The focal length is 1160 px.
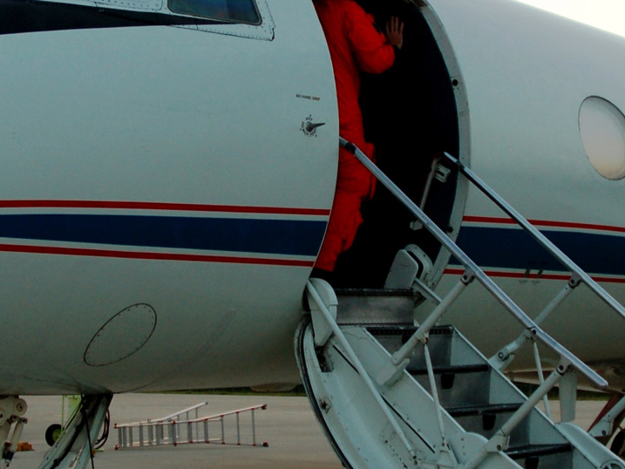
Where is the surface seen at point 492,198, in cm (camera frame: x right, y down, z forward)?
(87, -18, 566)

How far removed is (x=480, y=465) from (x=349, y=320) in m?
1.09

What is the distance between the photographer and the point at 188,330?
491 centimetres

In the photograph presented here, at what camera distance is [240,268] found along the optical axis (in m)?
4.89

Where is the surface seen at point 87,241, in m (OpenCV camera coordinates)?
(-0.86, 0.03, 4.39)

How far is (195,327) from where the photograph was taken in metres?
4.92

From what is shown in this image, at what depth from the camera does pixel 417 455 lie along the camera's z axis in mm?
4812

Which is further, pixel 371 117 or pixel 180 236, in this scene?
pixel 371 117

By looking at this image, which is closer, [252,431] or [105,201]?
[105,201]

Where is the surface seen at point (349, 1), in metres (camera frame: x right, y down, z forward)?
(0.18, -1.20, 5.94)

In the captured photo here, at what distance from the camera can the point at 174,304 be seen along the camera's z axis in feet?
15.7

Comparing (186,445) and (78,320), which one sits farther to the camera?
(186,445)

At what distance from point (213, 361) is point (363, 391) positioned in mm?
686

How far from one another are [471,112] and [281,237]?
1.55 m

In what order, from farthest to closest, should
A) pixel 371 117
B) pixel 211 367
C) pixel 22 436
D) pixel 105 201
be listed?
pixel 22 436 → pixel 371 117 → pixel 211 367 → pixel 105 201

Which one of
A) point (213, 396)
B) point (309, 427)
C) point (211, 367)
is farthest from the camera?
point (213, 396)

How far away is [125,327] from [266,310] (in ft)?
2.34

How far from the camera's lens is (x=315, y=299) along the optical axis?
5.19 m

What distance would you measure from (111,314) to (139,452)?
14.4 meters

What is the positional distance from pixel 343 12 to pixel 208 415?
21.6 metres

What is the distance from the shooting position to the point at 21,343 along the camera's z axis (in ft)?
14.6

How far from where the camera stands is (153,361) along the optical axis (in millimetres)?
4929

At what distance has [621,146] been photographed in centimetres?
729
